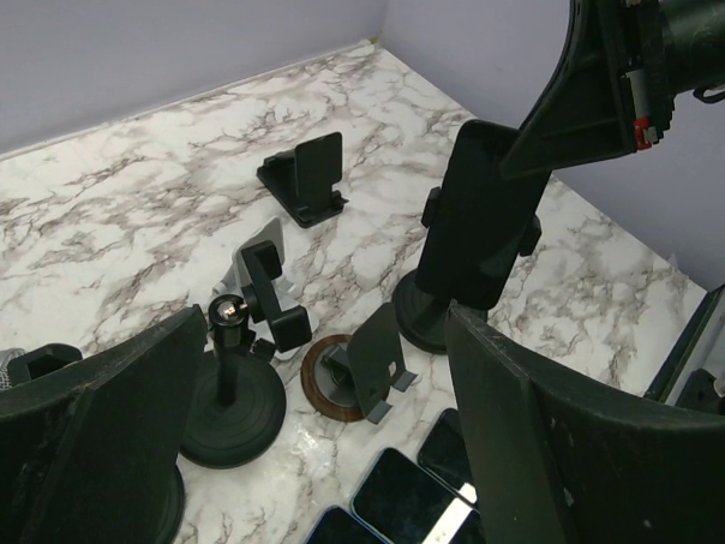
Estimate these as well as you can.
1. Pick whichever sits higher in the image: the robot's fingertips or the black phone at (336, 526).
the robot's fingertips
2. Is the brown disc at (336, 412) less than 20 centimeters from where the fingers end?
no
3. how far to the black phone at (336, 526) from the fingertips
12.7 inches
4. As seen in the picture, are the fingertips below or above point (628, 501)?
above
